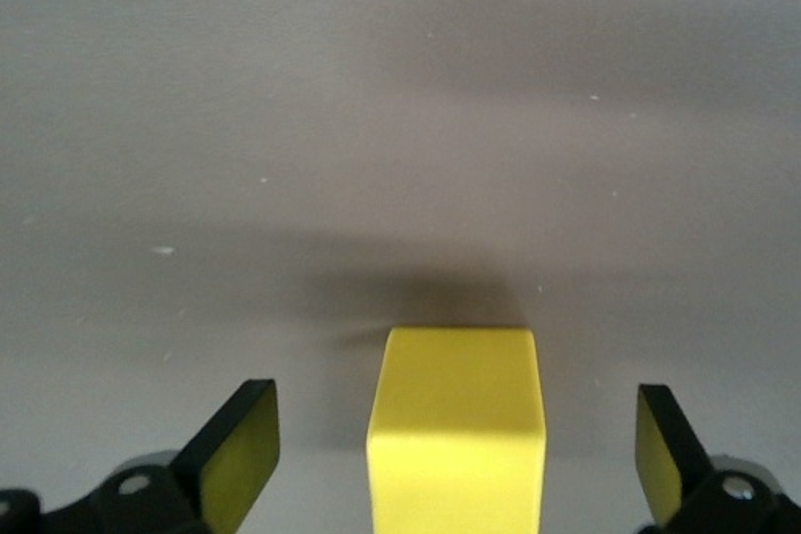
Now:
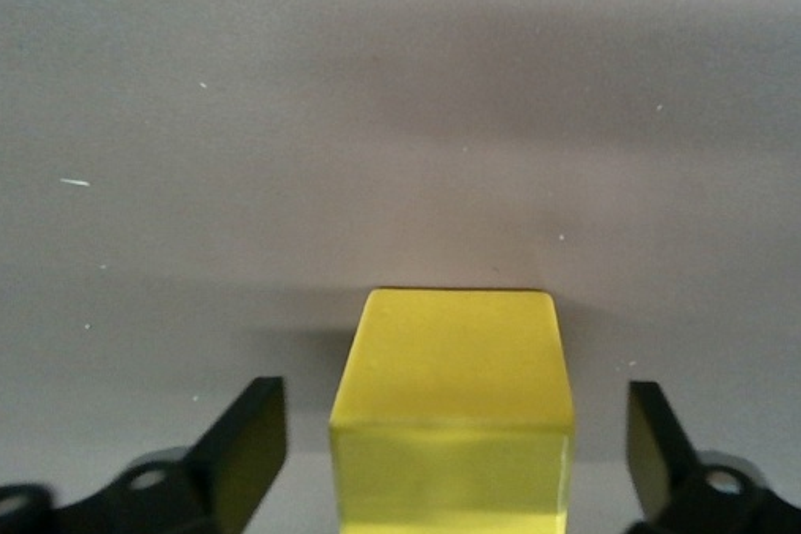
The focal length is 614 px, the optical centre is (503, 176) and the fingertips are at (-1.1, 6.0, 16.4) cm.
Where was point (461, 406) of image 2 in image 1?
[462, 429]
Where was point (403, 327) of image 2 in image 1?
[417, 361]
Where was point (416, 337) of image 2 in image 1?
[427, 370]
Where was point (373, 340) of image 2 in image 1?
[394, 372]
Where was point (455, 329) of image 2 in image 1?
[457, 362]
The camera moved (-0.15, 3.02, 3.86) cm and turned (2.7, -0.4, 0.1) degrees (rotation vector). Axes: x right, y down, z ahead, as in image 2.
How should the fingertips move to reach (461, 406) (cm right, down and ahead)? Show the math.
In image 1: (462, 429)
Lens distortion: small
Corrected for the turn = (462, 429) rotated by (-2.7, 0.4, -0.1) degrees = (466, 463)
Shift in y = 463 - 406 = 57 px
Pixels from centre = 463 - 176 = 287 px
Depth = (focal length × move down - pixels from centre × move ahead) / shift = (614 × 3.02 - 287 × 3.86) / 57 = (1854.28 - 1107.82) / 57 = 746.46 / 57 = 13.1 cm
Right of the camera = (x - centre x) × depth / focal length = (461 - 503) × 13.1 / 614 = -0.9 cm
Down from the camera = (y - centre y) × depth / focal length = (406 - 176) × 13.1 / 614 = 4.9 cm
Offset = (right, down, depth) - fingertips = (-0.9, 4.9, 13.1) - (-1.1, 6.0, 16.4) = (0.2, -1.1, -3.3) cm
Between the fingers? maybe
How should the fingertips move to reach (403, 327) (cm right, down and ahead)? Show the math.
In image 1: (417, 361)
Lens distortion: small
Corrected for the turn = (417, 361) rotated by (-2.7, 0.4, -0.1) degrees = (420, 393)
Shift in y = 393 - 327 = 66 px
Pixels from centre = 393 - 176 = 217 px
Depth = (focal length × move down - pixels from centre × move ahead) / shift = (614 × 3.02 - 217 × 3.86) / 66 = (1854.28 - 837.62) / 66 = 1016.66 / 66 = 15.4 cm
Right of the camera = (x - centre x) × depth / focal length = (403 - 503) × 15.4 / 614 = -2.5 cm
Down from the camera = (y - centre y) × depth / focal length = (327 - 176) × 15.4 / 614 = 3.8 cm
Offset = (right, down, depth) - fingertips = (-2.5, 3.8, 15.4) - (-1.1, 6.0, 16.4) = (-1.4, -2.2, -1.0) cm
Between the fingers? no
